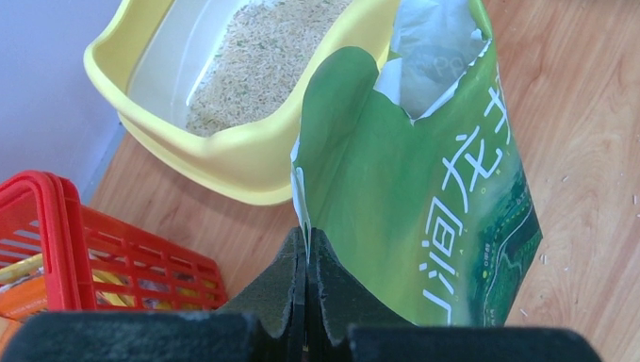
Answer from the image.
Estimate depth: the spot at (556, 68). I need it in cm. Depth: 40.3 centimetres.
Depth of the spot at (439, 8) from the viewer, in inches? I'd say 8.5 inches.
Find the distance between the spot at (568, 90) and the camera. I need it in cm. About 39.5 centimetres from the camera.
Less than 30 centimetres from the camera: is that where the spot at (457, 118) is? yes
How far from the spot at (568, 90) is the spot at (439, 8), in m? It comes to 0.250 metres.
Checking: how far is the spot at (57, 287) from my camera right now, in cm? Roughly 22.1 centimetres.
